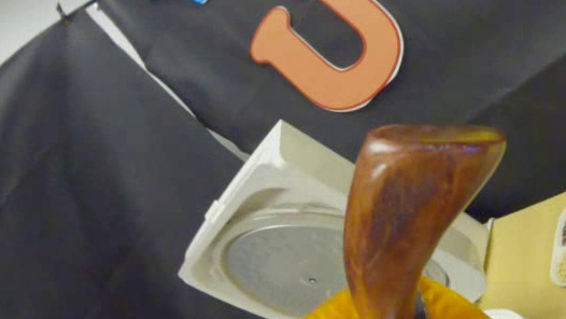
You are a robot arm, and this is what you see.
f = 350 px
Do you think the spot at (x=448, y=93) or the spot at (x=174, y=225) is closer to the camera?

spot at (x=448, y=93)

Determine the additional camera distance of the spot at (x=186, y=38) over the spot at (x=249, y=8). Report lengths in inches. No need to be exact.

4

Which is the more distant of the spot at (x=424, y=163) and the spot at (x=187, y=108)?

spot at (x=187, y=108)

I'm wondering how far the spot at (x=187, y=108) is from the spot at (x=421, y=200). Report lengths in inches. No need to be exact.

32

Kindly provide the distance between the spot at (x=186, y=38) and the spot at (x=424, y=163). Report lengths in inches. No need to be exact.

30

Give me the range from the camera to the spot at (x=421, y=200). Report lengths in inches. No need to be exact.

3

